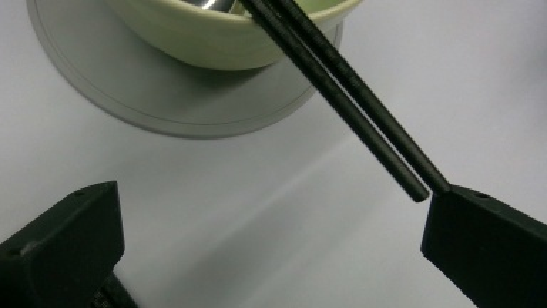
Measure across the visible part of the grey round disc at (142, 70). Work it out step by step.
Physical size ≈ 12.0 cm
Edge pixels: (38, 37), (285, 116)
Size in the image = √((285 - 38)² + (116 - 37)²) = 259 px
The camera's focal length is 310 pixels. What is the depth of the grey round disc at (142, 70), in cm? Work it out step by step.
Depth = focal length × physical size / size in the image = 310 × 12.0 / 259 = 14.4 cm
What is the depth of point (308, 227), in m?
0.15
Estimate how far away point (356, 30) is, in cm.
17.9
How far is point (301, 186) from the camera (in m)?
0.15
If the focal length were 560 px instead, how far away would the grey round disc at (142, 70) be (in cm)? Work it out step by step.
Depth = focal length × physical size / size in the image = 560 × 12.0 / 259 = 25.9 cm
